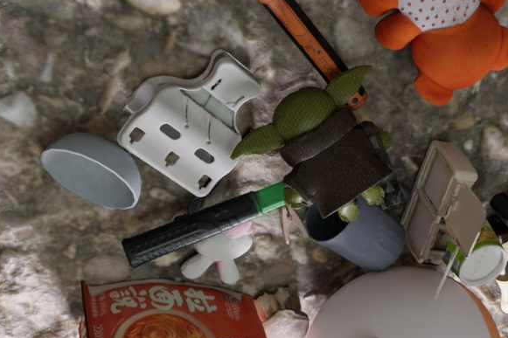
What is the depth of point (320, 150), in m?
0.840
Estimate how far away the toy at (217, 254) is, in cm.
98.7
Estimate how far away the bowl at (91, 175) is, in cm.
84.4
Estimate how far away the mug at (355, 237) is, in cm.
102.0
